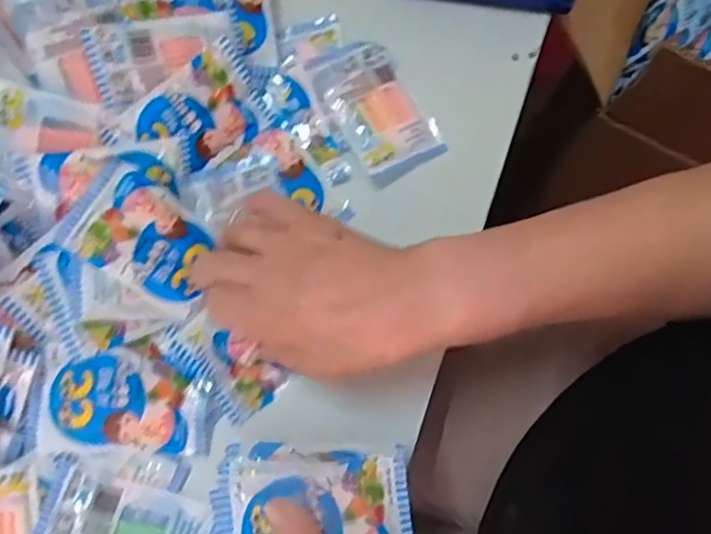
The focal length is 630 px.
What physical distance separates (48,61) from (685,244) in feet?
1.22

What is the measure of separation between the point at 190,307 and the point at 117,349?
0.05m

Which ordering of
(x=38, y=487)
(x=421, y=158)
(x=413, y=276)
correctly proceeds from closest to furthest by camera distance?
(x=413, y=276) < (x=38, y=487) < (x=421, y=158)

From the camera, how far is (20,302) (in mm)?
365

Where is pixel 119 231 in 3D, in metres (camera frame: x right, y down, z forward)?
(-0.144, -0.021, 0.387)

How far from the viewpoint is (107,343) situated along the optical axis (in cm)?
38.2

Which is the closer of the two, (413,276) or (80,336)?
(413,276)

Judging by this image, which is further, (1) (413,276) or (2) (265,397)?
(2) (265,397)

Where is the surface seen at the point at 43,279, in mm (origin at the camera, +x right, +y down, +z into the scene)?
(-183, 8, 372)

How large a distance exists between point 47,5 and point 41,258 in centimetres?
14.6

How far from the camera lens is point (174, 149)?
41.5 centimetres

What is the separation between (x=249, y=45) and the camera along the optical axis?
1.504 feet

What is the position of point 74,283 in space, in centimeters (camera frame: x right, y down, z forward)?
(-16.8, 1.0, 37.7)

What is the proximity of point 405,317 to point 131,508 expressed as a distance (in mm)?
206

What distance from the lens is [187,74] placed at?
1.343 ft

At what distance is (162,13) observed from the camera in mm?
415

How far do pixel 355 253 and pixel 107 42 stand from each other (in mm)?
200

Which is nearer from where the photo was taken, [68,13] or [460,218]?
[68,13]

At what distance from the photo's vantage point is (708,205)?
345 mm

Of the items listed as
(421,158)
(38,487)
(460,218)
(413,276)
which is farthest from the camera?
(460,218)

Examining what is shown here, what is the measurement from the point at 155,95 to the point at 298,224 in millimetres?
132

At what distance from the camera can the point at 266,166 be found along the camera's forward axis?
43.7cm

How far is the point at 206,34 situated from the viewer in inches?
16.47
